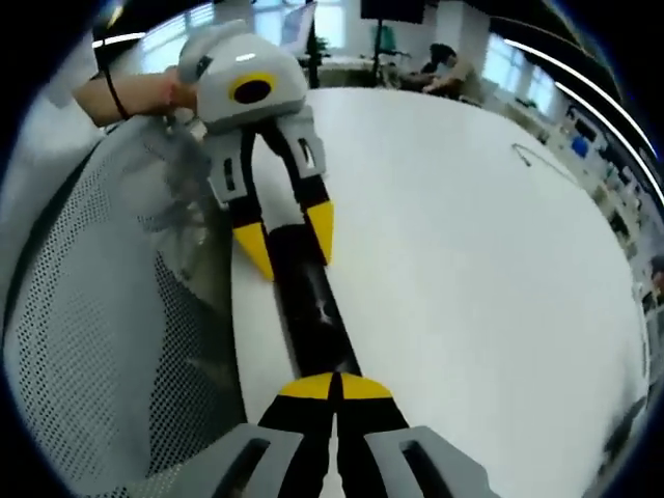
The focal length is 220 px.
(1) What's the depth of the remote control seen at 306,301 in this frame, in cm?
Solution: 14.4 cm, roughly.
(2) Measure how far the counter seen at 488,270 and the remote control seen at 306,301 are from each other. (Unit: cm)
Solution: It's about 17.4 cm.
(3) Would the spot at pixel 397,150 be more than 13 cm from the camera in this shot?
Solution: Yes
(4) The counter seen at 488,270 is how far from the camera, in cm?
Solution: I'd say 17.7 cm.
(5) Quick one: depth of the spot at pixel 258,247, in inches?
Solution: 6.0 in, roughly.
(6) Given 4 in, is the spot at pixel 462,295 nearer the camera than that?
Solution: No
